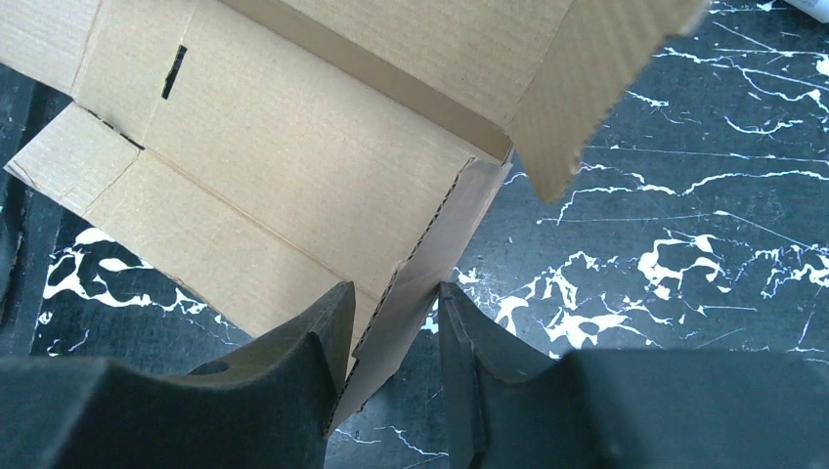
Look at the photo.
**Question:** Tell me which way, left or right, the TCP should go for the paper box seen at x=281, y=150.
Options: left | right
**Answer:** left

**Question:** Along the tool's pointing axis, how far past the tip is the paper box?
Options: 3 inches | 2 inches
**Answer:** 3 inches

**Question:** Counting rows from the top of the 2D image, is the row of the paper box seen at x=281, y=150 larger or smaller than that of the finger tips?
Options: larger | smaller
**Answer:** smaller

